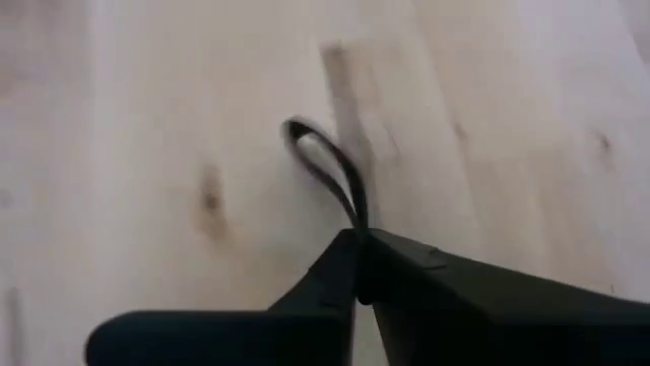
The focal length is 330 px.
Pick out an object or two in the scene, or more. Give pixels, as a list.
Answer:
- black rubber band (328,167)

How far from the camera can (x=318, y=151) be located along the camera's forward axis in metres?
0.124

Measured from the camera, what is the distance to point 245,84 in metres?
0.130

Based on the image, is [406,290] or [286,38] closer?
[406,290]

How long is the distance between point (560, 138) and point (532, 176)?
0.020 metres

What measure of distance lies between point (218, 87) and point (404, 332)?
10.9cm

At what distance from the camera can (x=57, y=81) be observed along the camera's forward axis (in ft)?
0.421

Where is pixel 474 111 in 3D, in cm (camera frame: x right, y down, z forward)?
(5.9, -2.9, 13.0)

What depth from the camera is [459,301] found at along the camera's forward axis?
0.057 metres

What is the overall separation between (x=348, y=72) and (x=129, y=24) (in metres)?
0.093

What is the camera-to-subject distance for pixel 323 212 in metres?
0.119

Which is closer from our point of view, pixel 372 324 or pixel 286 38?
pixel 372 324

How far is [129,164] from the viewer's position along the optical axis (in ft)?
0.400

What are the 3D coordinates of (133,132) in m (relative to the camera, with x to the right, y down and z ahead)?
(-0.074, -0.020, 0.125)

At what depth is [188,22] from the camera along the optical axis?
0.135 m

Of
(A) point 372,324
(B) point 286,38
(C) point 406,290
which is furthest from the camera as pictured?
(B) point 286,38

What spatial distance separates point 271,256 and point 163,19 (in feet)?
0.352

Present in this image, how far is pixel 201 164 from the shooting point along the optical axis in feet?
0.402
